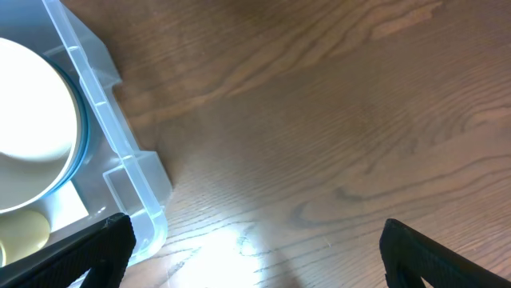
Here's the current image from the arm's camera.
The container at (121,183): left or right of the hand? left
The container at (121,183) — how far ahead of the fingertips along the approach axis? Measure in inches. 8.6
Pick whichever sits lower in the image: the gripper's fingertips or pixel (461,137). the gripper's fingertips
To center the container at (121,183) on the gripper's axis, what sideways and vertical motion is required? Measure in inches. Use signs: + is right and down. -7.0, 4.8
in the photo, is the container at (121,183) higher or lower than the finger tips higher
